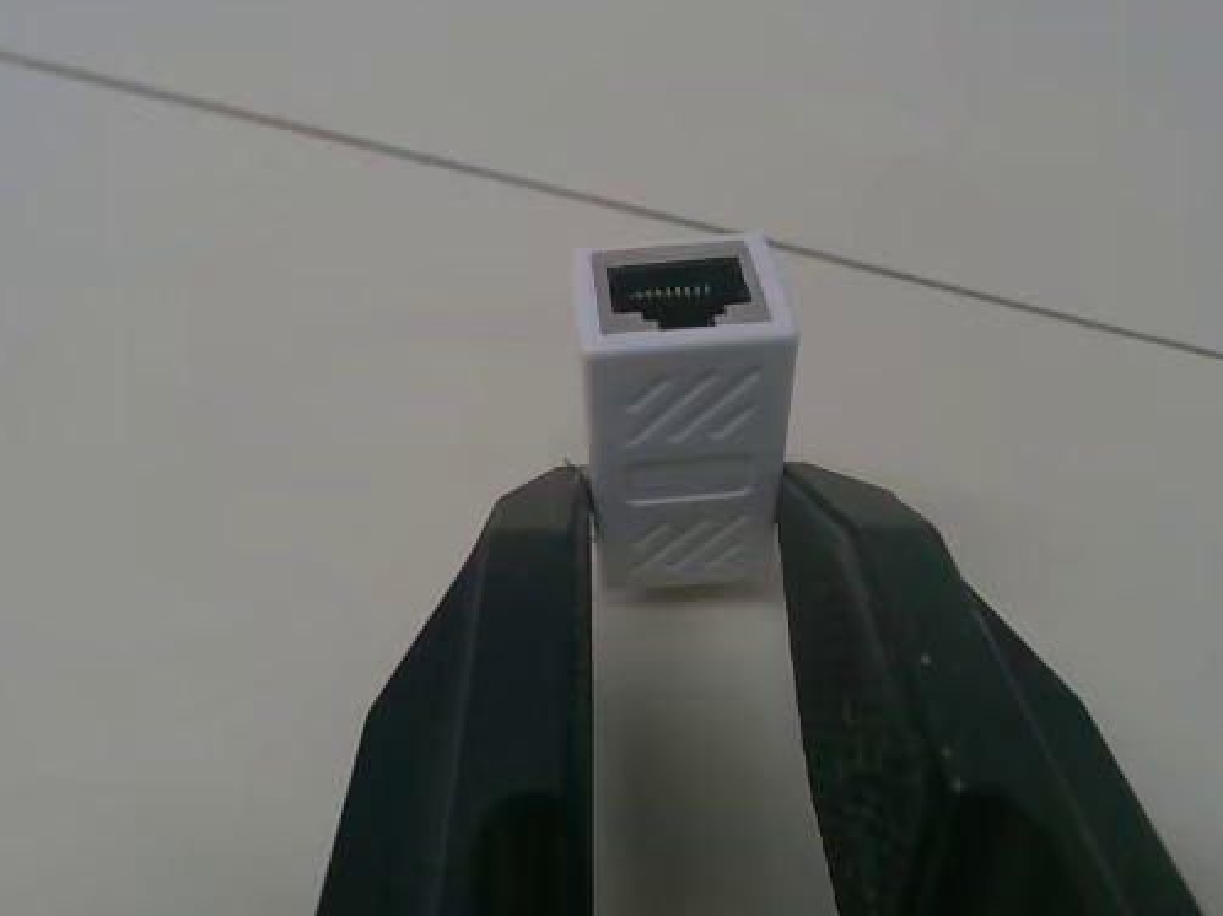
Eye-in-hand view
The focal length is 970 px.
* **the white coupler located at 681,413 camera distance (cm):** 9
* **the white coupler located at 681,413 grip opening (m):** 0.02
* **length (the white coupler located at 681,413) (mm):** 37
